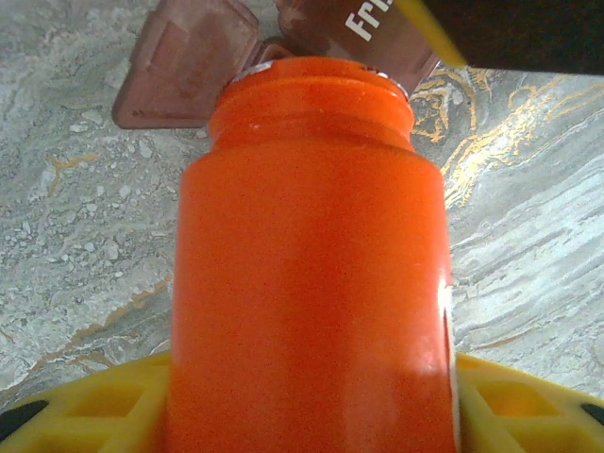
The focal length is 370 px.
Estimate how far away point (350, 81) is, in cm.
6.5
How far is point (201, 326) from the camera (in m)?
0.060
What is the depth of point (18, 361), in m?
0.141
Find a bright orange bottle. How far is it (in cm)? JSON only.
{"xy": [311, 265], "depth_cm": 5.7}
